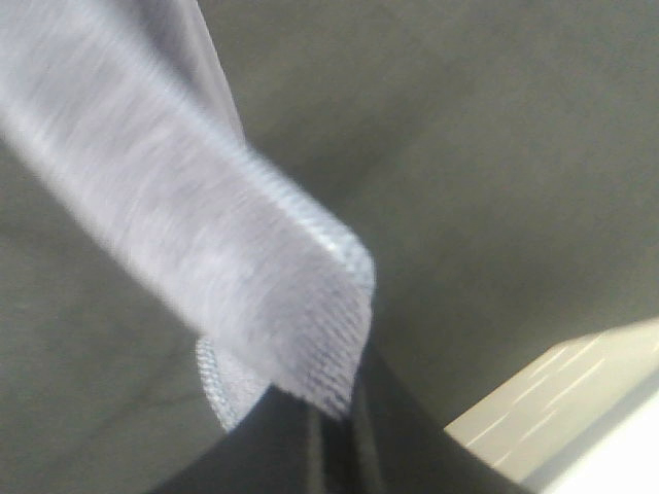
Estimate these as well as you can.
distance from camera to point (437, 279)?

Approximately 45.3 cm.

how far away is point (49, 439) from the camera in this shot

Somewhere near 36.8 cm.

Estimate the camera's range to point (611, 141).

Point (611, 141) sits about 52.8 cm away.

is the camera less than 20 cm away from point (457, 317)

no

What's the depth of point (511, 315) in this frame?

45.6 cm or so.

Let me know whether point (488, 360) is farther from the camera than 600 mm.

no

